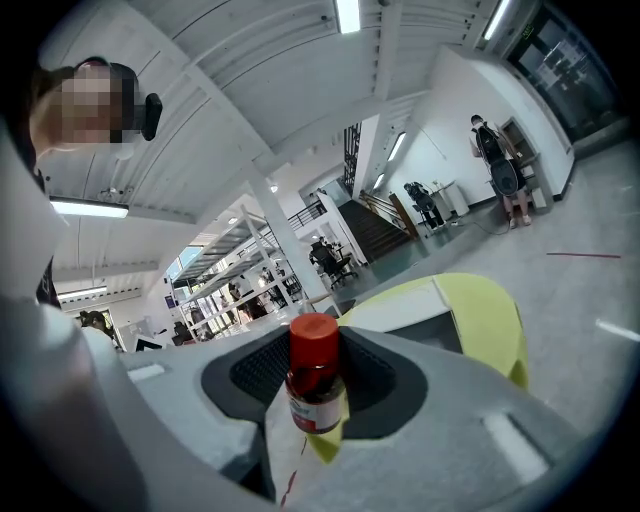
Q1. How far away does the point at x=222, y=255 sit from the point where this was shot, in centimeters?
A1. 230.5cm

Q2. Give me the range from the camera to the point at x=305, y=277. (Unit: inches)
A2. 78.8in

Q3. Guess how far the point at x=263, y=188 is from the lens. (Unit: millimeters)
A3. 2145mm

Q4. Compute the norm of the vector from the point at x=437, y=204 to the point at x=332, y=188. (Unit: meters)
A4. 3.630m

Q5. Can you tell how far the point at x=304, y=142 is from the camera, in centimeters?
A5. 200.2cm

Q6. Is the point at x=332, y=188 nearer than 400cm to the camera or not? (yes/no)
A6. no

